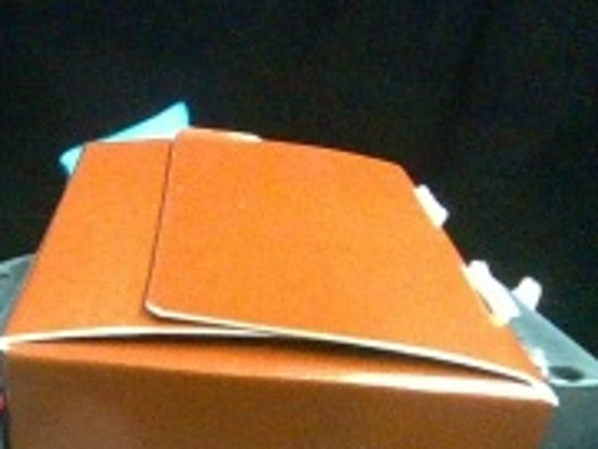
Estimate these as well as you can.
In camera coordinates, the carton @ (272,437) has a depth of 71 millimetres.
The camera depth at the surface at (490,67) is 1121 millimetres.
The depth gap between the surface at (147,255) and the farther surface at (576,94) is 1040 millimetres.
